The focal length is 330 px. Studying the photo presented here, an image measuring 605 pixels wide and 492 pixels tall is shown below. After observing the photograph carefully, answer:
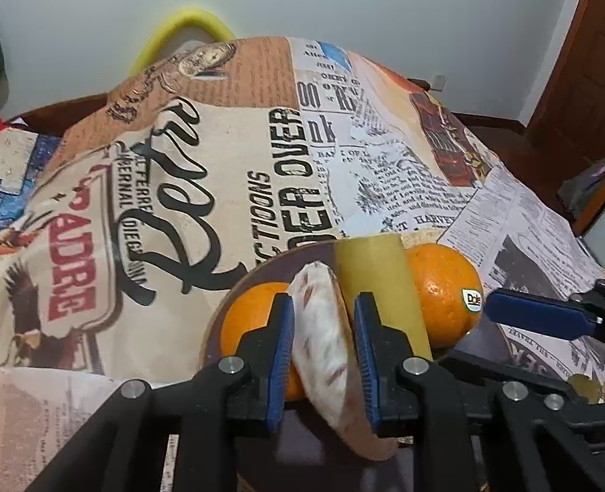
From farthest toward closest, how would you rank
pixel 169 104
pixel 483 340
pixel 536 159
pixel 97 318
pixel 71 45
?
1. pixel 536 159
2. pixel 71 45
3. pixel 169 104
4. pixel 483 340
5. pixel 97 318

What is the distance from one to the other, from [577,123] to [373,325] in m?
2.217

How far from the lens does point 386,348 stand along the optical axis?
87 millimetres

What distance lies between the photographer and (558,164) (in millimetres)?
1594

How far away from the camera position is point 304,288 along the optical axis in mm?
129

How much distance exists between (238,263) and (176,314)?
2.38 inches

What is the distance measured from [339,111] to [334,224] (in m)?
0.216

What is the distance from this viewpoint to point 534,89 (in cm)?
162.6

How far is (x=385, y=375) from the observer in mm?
77

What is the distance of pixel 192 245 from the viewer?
240mm

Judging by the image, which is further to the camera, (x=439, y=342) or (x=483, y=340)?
(x=483, y=340)

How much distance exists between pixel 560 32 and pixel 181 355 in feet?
7.948

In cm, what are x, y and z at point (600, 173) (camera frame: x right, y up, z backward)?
(147.2, 33.0, -109.7)

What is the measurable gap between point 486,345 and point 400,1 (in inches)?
59.19

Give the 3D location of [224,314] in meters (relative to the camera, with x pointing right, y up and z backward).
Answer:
(-0.046, -0.040, -0.185)

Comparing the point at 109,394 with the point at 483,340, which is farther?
the point at 483,340

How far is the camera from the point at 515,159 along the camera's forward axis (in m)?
1.635

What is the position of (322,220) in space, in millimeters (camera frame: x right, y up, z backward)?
(17, 22, -288)

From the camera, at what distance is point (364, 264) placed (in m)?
0.154

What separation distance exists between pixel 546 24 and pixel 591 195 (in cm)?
113.8

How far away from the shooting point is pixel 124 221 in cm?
24.2

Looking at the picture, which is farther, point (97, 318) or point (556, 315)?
point (97, 318)

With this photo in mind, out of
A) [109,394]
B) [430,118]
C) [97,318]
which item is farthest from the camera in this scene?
[430,118]
